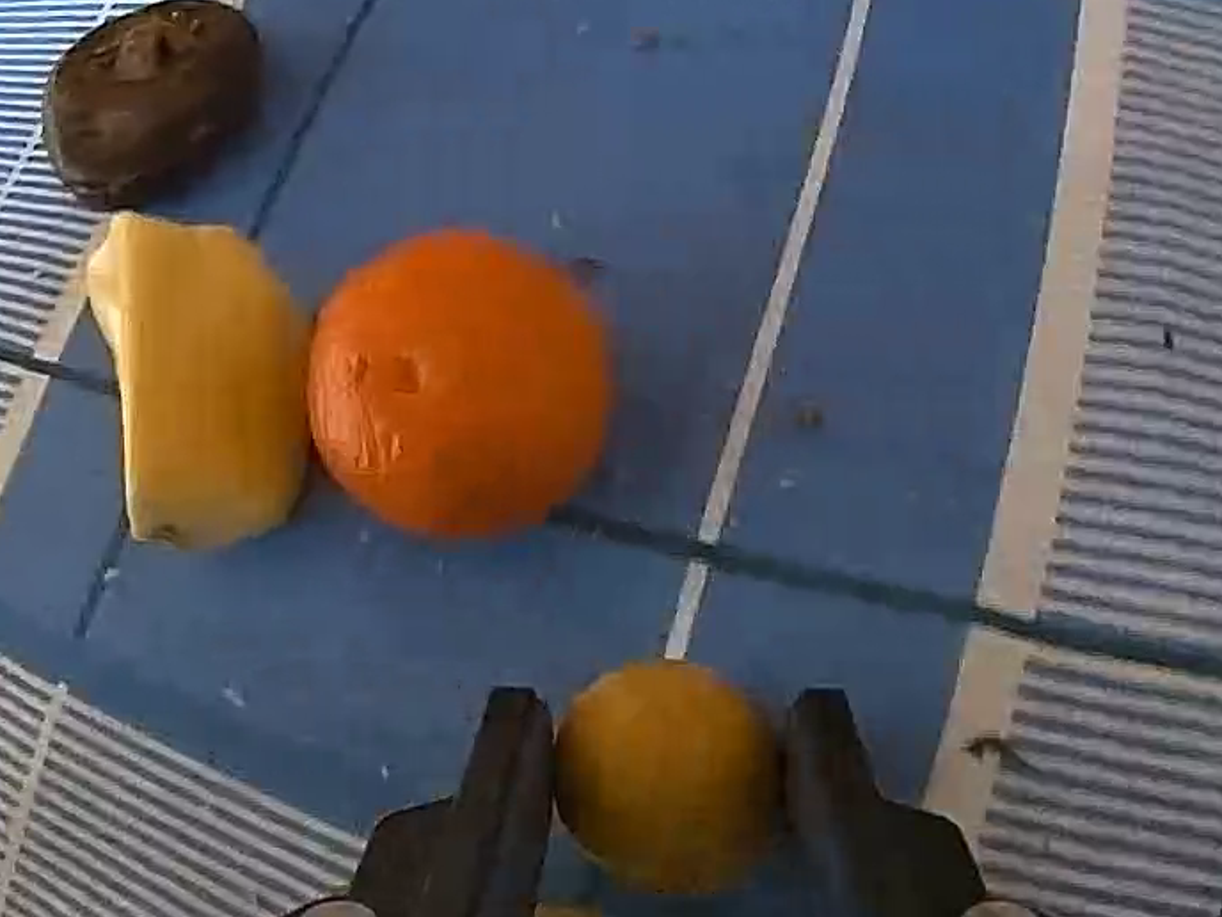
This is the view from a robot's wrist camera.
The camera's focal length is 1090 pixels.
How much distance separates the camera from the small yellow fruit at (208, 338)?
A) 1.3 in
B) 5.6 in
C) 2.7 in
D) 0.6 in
B) 5.6 in
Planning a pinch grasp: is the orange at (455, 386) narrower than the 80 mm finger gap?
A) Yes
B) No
A) Yes
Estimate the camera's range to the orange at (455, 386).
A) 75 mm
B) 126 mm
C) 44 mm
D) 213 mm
B) 126 mm
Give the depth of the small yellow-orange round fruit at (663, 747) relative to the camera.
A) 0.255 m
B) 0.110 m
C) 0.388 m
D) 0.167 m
B) 0.110 m
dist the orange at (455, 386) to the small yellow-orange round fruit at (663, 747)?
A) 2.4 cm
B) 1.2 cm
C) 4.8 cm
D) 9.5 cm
C) 4.8 cm
